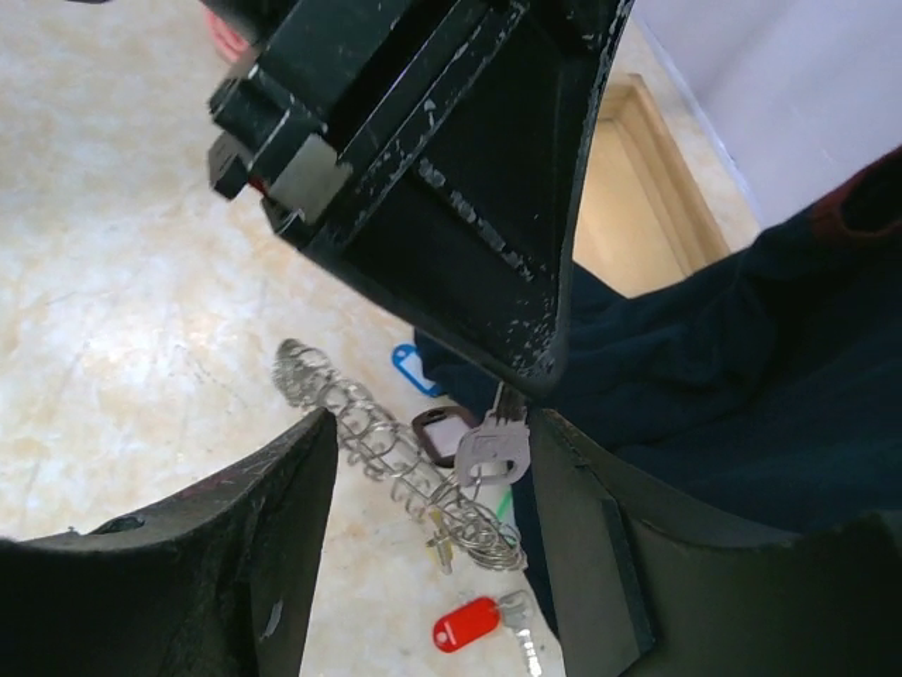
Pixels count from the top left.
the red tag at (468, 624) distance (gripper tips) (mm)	273
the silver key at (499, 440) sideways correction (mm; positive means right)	17
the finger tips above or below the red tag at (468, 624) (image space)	above
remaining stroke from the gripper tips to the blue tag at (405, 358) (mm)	186
